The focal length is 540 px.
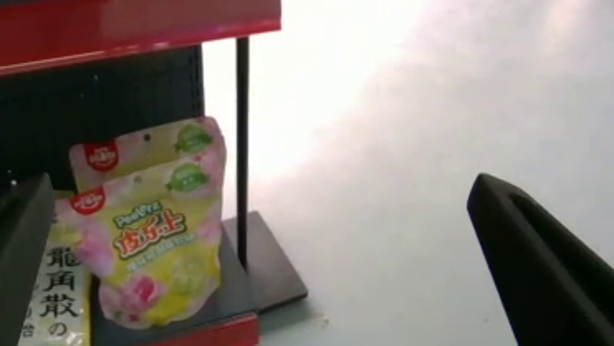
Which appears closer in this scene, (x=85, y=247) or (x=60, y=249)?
(x=85, y=247)

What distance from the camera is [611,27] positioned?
266.5 cm

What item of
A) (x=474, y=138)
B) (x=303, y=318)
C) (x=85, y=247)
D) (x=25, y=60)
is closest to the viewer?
(x=25, y=60)

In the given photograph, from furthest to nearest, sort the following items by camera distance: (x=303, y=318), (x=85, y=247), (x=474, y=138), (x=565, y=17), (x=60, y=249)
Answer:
(x=565, y=17) > (x=474, y=138) > (x=303, y=318) > (x=60, y=249) > (x=85, y=247)

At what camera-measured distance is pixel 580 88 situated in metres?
2.300

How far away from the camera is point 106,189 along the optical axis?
20.29 inches

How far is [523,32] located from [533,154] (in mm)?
772

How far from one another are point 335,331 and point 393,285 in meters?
0.224

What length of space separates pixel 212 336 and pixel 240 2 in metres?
0.429

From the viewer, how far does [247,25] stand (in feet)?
1.219

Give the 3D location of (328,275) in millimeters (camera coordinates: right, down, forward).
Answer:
(57, 279, 1475)

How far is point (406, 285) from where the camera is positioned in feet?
4.917

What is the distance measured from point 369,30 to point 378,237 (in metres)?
1.124

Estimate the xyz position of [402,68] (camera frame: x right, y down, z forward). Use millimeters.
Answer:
(362, -396, 2230)

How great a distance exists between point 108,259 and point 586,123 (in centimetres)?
202.0

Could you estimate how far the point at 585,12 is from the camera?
9.005 feet

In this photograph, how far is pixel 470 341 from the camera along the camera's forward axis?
4.654 feet

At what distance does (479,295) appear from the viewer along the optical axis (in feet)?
4.989

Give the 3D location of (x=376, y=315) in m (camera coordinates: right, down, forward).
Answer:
(0.175, 0.367, 1.414)

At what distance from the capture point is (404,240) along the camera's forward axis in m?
1.609

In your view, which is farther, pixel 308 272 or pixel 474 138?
pixel 474 138

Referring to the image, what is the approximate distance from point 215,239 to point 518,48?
2128 mm
